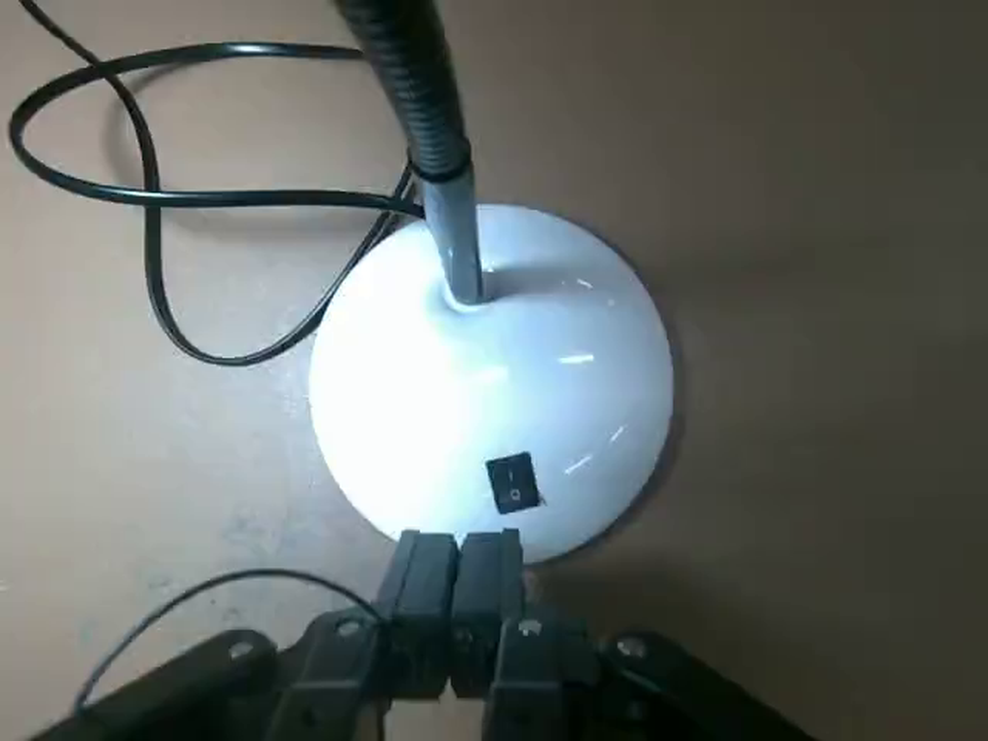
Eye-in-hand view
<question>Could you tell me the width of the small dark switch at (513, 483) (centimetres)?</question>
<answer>1.5</answer>
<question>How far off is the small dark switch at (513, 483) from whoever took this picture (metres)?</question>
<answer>0.211</answer>
